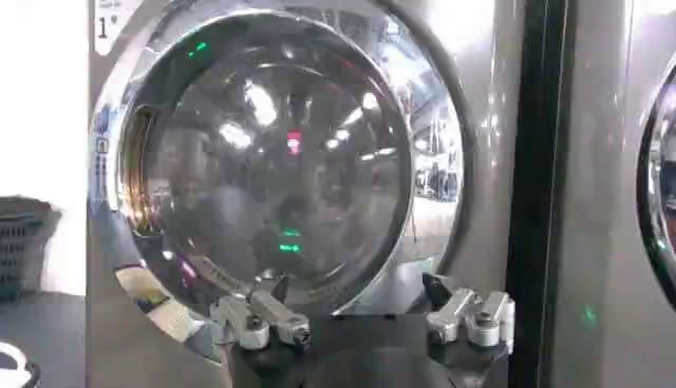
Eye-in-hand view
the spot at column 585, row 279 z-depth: 47cm.
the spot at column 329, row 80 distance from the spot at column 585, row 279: 45cm.
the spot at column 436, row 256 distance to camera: 48cm.
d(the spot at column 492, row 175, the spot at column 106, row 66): 62cm.
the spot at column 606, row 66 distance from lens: 43cm.
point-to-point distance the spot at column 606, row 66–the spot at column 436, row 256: 32cm.
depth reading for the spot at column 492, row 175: 50cm.
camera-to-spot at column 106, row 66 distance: 55cm.
